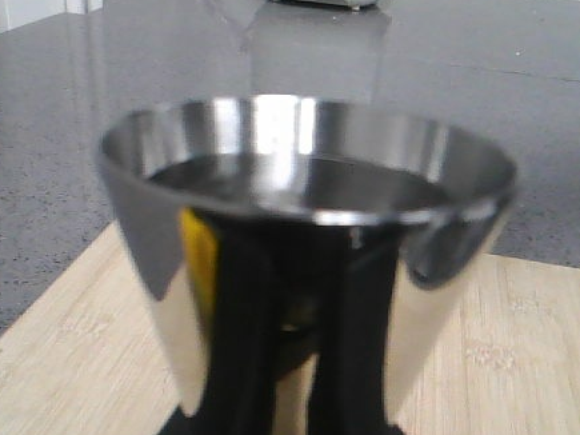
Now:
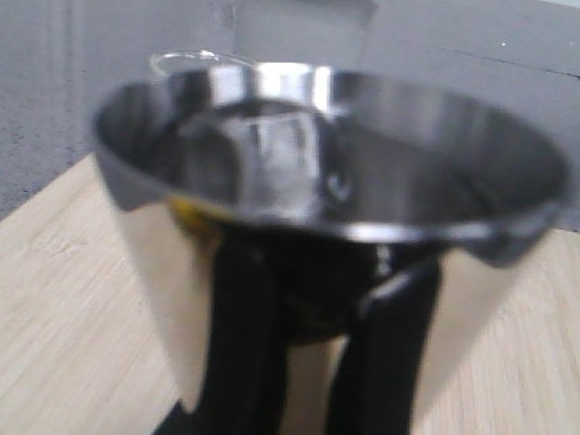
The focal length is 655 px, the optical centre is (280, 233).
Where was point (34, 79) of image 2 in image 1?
[59, 139]
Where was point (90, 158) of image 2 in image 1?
[113, 226]
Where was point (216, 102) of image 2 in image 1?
moved
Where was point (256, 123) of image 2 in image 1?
moved
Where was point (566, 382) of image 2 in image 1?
out of view
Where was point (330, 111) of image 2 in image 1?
moved
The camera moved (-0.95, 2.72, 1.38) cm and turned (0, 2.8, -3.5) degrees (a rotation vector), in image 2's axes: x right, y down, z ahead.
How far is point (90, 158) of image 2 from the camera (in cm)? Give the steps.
Same point in image 1: (113, 226)
Lens distortion: small
With the camera's turn undone = (113, 226) rotated by (0, -2.8, 3.5) degrees = (79, 215)
Disparity in y = 215 - 158 = 57 px
Pixels from centre = 215 - 233 = -18 px
Depth = (focal length · move down - pixels from centre · move ahead) / disparity = (655 · 2.72 - (-18) · 1.38) / 57 = (1781.6 - (-24.84)) / 57 = 1806.44 / 57 = 31.7 cm
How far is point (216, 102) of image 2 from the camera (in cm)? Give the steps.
Same point in image 1: it moved, so can't triangulate
Depth by eye ≈ 11.0 cm
